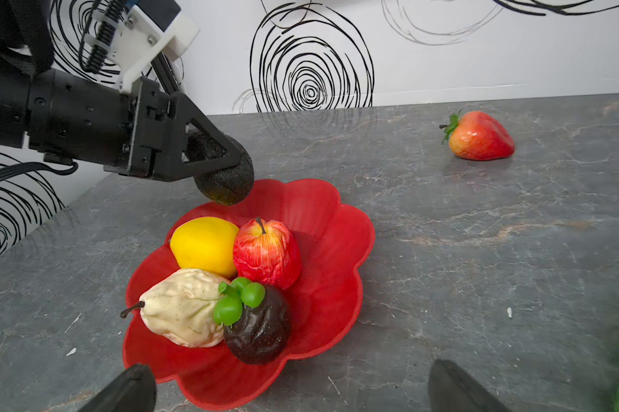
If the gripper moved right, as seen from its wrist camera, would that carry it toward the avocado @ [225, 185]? no
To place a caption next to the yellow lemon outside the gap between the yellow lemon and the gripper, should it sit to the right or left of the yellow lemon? left
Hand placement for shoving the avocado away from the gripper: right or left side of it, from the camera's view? right
